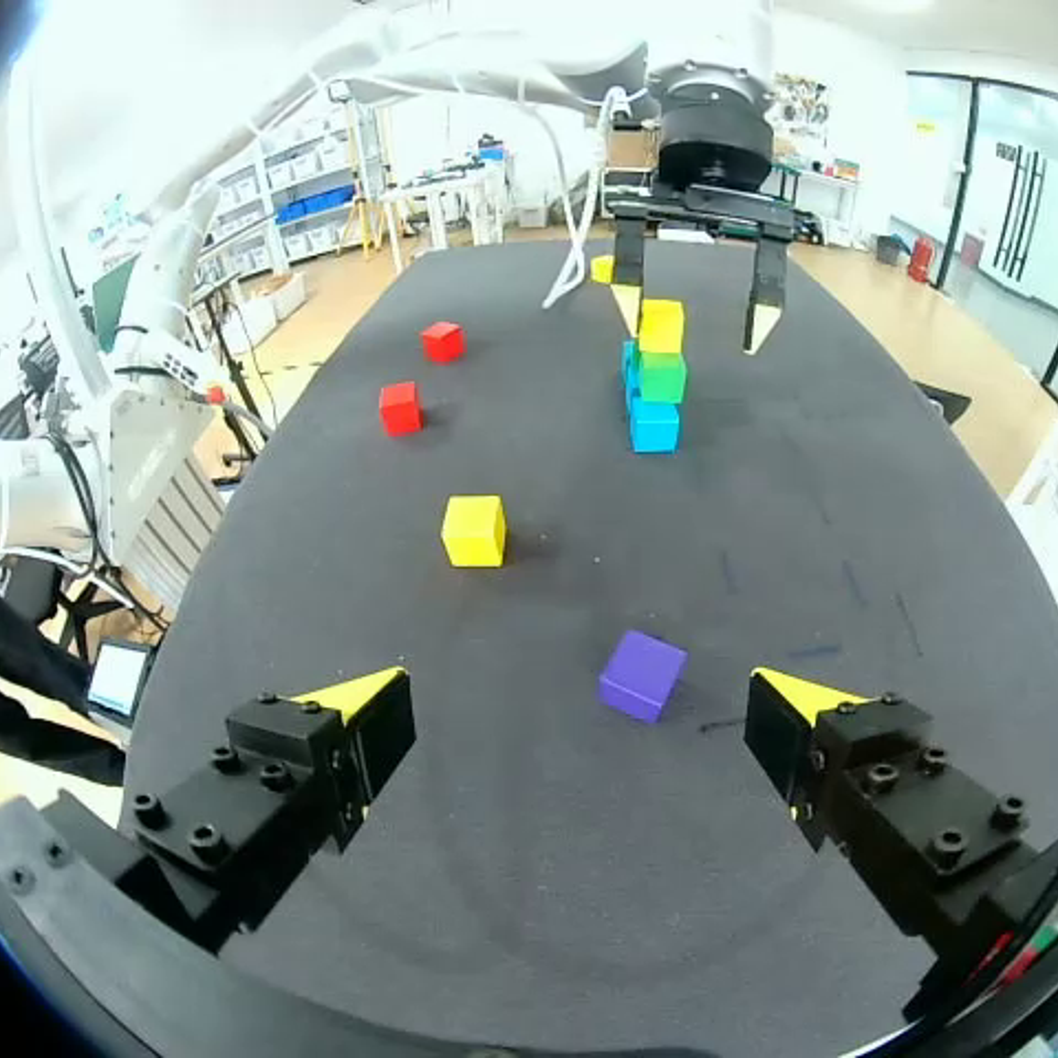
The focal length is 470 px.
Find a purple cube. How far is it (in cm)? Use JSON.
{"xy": [642, 671], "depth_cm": 19.3}
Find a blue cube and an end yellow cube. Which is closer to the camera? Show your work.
Blue cube: pixel (653, 419), depth ≈ 31.9 cm
End yellow cube: pixel (477, 530), depth ≈ 24.9 cm
Depths: 24.9 < 31.9
Closer to the camera: end yellow cube
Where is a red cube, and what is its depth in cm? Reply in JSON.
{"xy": [441, 340], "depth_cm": 41.6}
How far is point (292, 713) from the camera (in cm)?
6.3
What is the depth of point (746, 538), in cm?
28.1
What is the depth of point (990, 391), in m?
1.868
